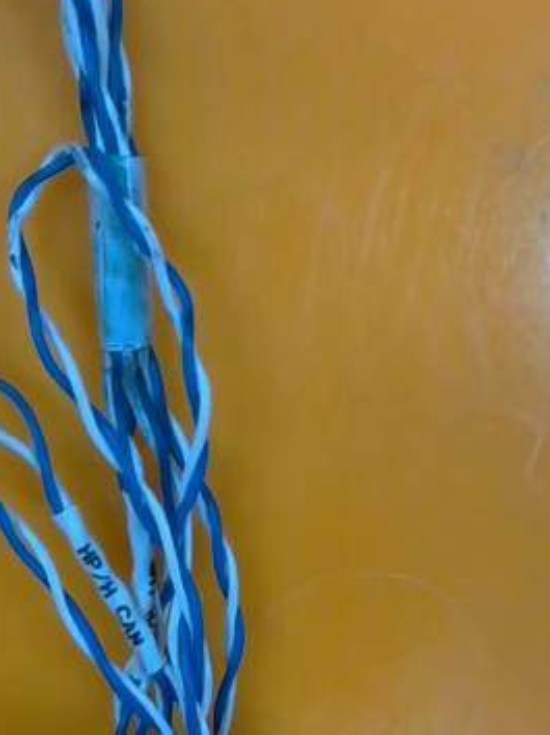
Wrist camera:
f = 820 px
distance from camera to point x=183, y=588: 3.7 in
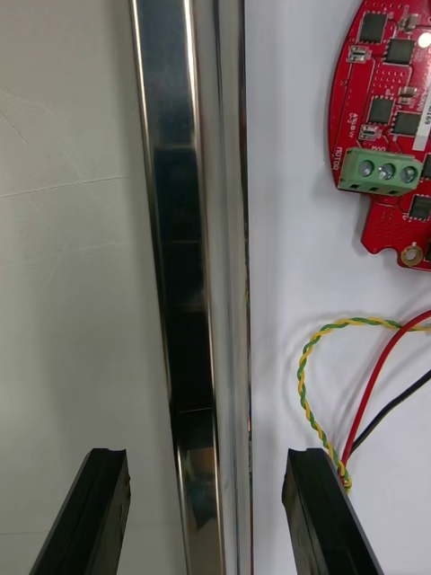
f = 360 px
distance from camera to point x=119, y=303: 4.4 in
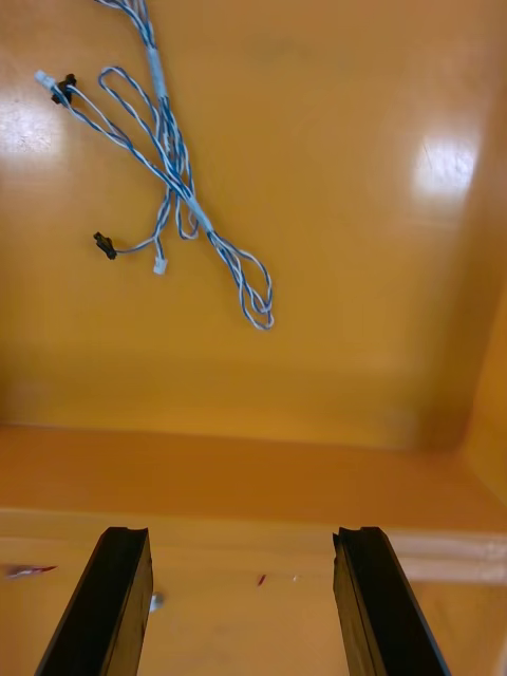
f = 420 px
distance from camera to point x=305, y=459: 9.3 in
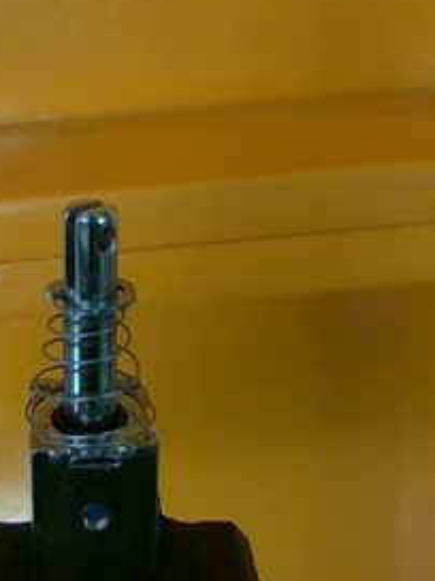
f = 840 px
distance from camera to point x=137, y=496: 3.8 in
